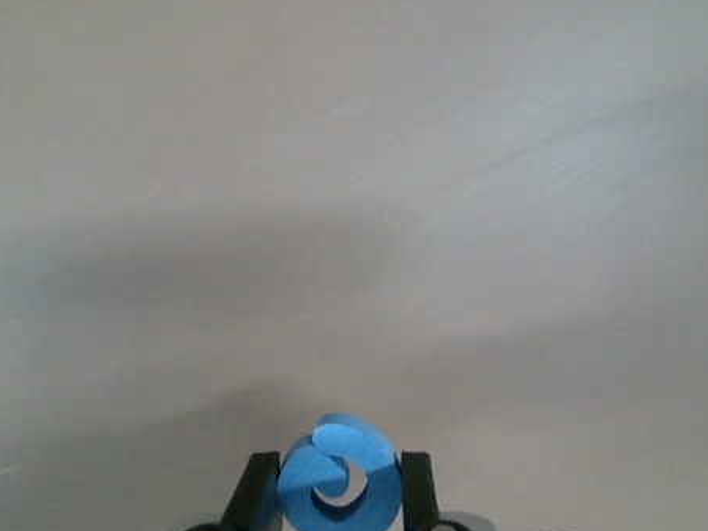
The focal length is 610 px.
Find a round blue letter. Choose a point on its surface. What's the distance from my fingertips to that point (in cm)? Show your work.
Where the fingertips would meet: pixel (338, 484), depth ≈ 16.4 cm
Round blue letter: pixel (339, 490), depth ≈ 15.0 cm
Ahead = object depth - fingertip depth = 15.0 - 16.4 = -1.4 cm
Right of the fingertips ≈ 0.1 cm
Down from the fingertips ≈ -0.4 cm
Total distance = √(ahead² + right² + down²) = √((-1.4)² + 0.1² + (-0.4)²) = 1.5 cm
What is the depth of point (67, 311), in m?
0.218
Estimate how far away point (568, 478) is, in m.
0.234
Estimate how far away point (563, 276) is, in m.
0.228
